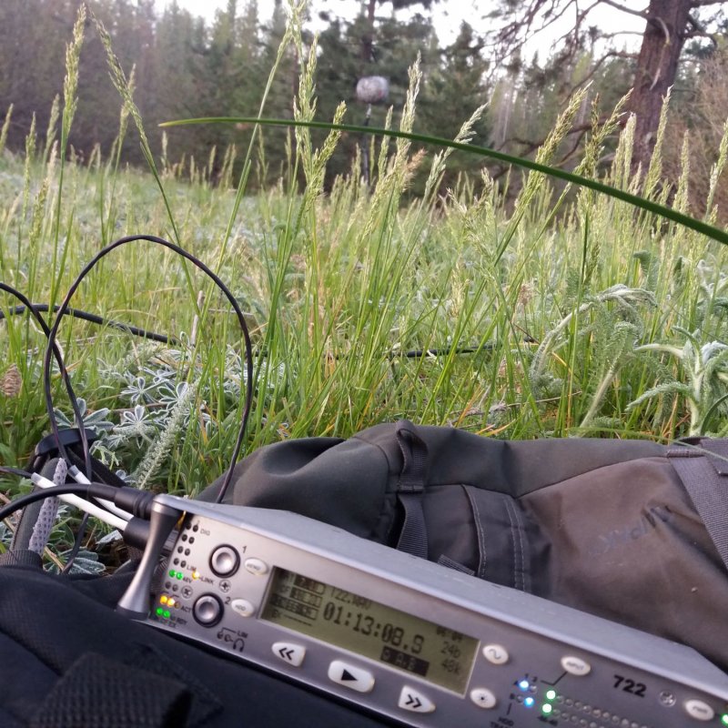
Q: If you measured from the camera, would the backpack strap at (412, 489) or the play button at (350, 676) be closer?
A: The play button is closer.
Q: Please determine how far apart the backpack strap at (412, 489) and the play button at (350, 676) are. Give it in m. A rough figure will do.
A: approx 0.12 m
